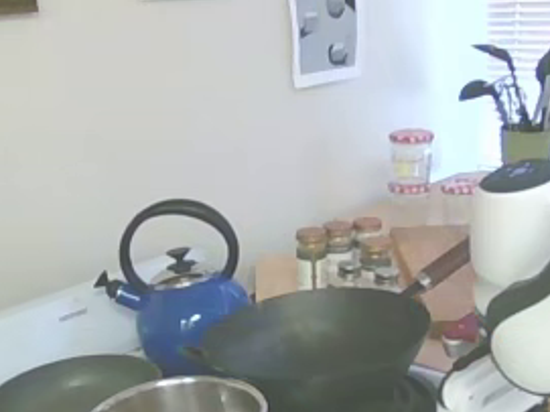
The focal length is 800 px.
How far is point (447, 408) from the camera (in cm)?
74.9
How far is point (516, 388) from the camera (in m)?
0.760
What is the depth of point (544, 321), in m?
0.564
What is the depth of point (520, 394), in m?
0.767
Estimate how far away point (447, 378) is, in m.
0.726
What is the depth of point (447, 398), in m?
0.737
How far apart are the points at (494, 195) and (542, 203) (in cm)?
3.9
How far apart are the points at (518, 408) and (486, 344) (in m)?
0.086
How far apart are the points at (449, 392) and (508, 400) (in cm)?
7.0
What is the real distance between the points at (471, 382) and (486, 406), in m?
0.037
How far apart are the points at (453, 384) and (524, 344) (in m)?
0.158
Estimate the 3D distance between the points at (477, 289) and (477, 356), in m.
0.061
